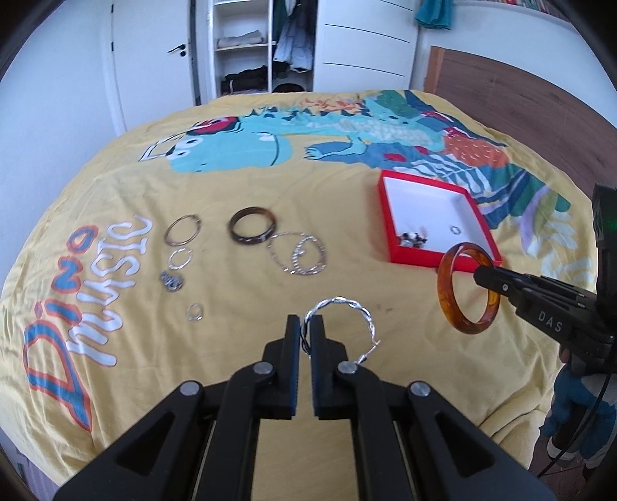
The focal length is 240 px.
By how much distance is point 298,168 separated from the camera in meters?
0.477

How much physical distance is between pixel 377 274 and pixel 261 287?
15.4cm

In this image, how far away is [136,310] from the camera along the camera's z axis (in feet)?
0.813

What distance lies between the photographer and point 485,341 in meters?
0.238

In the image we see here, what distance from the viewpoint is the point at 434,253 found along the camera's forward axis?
0.980 feet

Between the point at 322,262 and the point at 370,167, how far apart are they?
0.300 metres

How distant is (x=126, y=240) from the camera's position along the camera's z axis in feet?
1.080

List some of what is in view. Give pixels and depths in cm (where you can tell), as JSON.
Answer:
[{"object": "dark bangle", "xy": [253, 231]}, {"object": "ring", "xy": [193, 312]}, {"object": "bed", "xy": [269, 200], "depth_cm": 40.1}, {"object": "twisted silver hoop", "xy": [349, 308]}, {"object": "small silver hoop", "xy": [180, 257]}, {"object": "thin brown hoop", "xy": [183, 230]}]

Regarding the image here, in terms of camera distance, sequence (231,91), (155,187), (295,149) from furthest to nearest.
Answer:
(231,91)
(295,149)
(155,187)

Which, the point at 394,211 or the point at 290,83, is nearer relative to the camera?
the point at 394,211

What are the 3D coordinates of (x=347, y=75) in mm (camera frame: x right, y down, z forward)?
(284, -1245, 1224)

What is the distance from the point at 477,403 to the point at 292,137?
70.8cm

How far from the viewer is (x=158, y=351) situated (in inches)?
8.60

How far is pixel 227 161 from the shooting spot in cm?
49.8

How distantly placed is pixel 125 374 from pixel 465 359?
40.6 cm

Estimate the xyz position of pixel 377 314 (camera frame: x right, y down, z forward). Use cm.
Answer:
(8.7, 6.6, 27.1)

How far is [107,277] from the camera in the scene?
27.1cm
